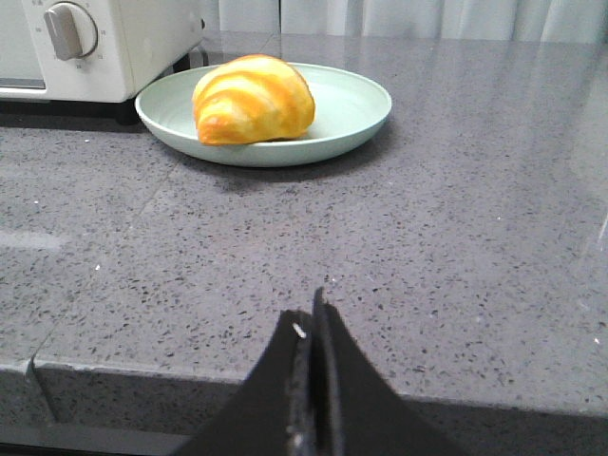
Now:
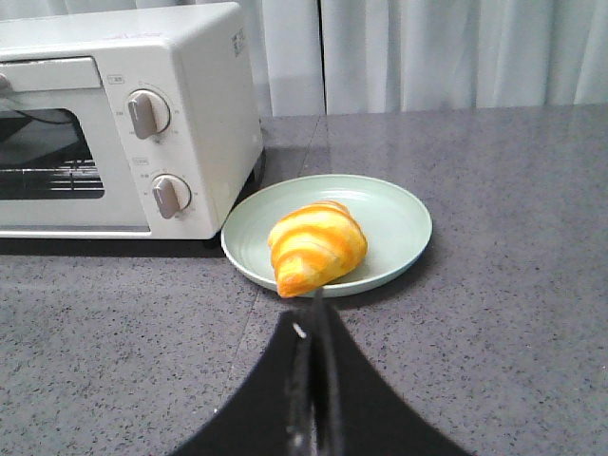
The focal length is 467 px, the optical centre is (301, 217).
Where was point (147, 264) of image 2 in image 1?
[42, 134]
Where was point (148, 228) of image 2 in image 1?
[43, 84]
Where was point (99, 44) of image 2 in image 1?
out of view
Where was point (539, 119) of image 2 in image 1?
[505, 49]
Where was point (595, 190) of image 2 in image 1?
[566, 100]
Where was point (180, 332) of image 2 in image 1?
[69, 194]
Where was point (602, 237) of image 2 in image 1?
[577, 134]
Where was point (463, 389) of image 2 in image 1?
[421, 253]
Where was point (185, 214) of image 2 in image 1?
[90, 63]
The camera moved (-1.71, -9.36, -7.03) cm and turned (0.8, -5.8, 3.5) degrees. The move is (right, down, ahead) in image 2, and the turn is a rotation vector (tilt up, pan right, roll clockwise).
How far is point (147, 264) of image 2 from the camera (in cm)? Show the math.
Match in image 1: (42, 134)
Lens distortion: small
Without the rotation = (42, 134) rotated by (-0.8, 5.8, -3.5) degrees = (97, 158)
Disparity in y = 158 − 264 = -106 px
Pixels from centre = 158 − 217 = -59 px
Depth = (focal length × move down − pixels from centre × move ahead) / disparity = (467 × (-9.36) − (-59) × (-7.03)) / (-106) = (-4371.12 − 414.77) / (-106) = -4785.89 / (-106) = 45.1 cm
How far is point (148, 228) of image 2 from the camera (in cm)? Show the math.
Match in image 1: (43, 84)
Lens distortion: small
Without the rotation = (43, 84) rotated by (-0.8, 5.8, -3.5) degrees = (95, 111)
Disparity in y = 111 − 228 = -117 px
Pixels from centre = 111 − 217 = -106 px
Depth = (focal length × move down − pixels from centre × move ahead) / disparity = (467 × (-9.36) − (-106) × (-7.03)) / (-117) = (-4371.12 − 745.18) / (-117) = -5116.3 / (-117) = 43.7 cm
